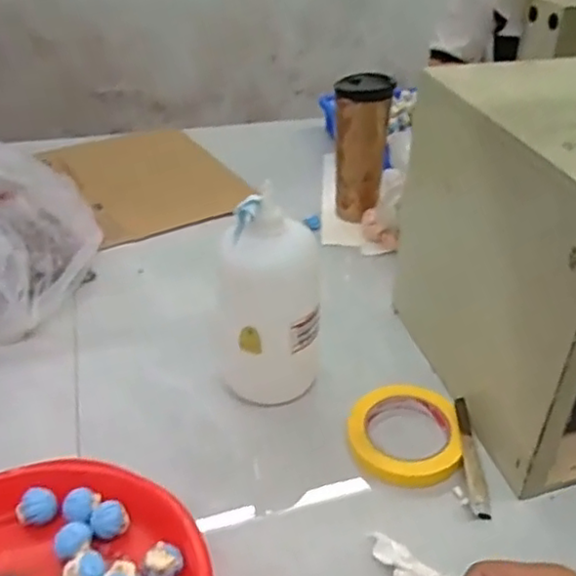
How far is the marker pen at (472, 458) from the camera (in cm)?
57.3
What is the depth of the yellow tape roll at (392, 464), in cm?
59.3
